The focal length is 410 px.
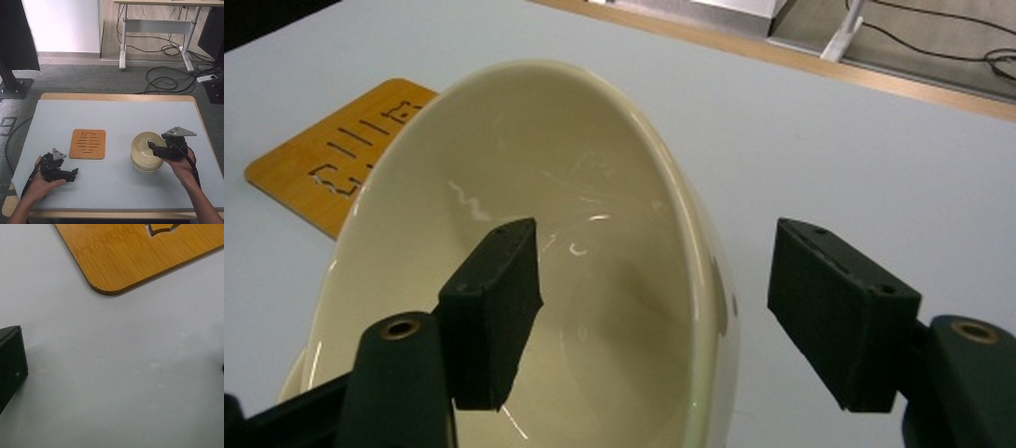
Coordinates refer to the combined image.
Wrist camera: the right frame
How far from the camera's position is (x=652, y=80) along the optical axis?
353 mm

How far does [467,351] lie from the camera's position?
0.229ft

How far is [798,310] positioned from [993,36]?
2.430 m

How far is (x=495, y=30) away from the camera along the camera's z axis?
1.372ft

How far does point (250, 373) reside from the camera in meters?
0.200

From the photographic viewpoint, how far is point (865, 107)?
0.325m

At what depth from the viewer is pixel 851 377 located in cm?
7.1

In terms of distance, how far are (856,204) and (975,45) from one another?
210.3 cm

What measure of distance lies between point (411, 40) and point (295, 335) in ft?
1.043

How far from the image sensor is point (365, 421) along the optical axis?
1.94 inches

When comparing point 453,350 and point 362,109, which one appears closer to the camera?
point 453,350

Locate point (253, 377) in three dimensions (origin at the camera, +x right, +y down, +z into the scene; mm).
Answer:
(-180, 76, 199)

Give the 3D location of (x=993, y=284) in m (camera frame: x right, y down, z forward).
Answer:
(0.206, 0.034, 0.223)

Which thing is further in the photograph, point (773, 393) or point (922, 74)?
point (922, 74)

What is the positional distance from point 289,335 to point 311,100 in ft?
0.754

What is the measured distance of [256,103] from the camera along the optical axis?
34.5cm

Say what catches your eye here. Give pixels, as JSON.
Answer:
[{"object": "bowl", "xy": [598, 216]}]

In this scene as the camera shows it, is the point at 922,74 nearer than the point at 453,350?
No
